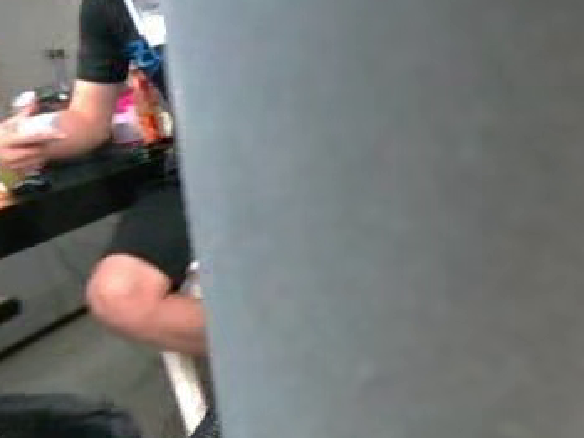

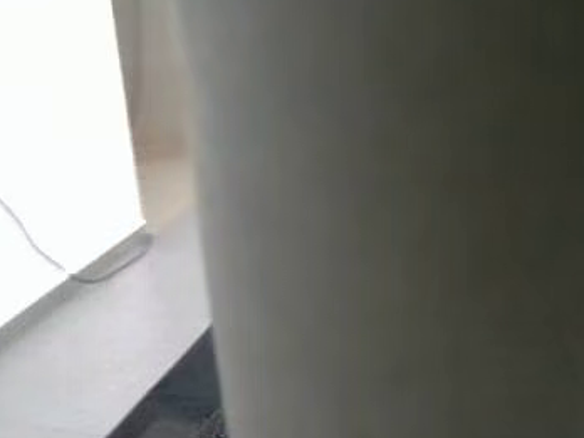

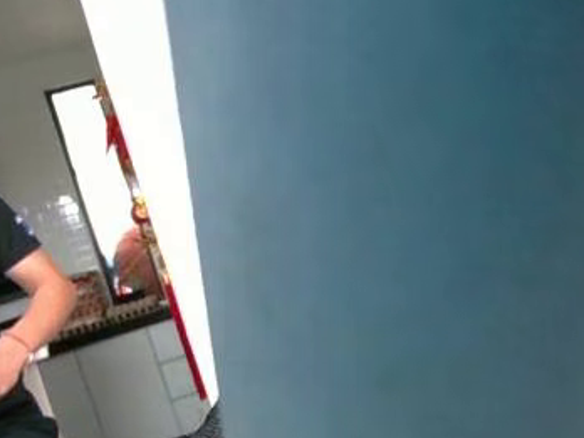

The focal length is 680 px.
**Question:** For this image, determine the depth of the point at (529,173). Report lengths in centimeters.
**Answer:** 5.3

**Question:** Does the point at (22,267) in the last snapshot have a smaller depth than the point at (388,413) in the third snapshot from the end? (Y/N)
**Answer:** N

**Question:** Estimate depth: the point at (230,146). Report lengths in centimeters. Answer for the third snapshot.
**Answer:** 6.6

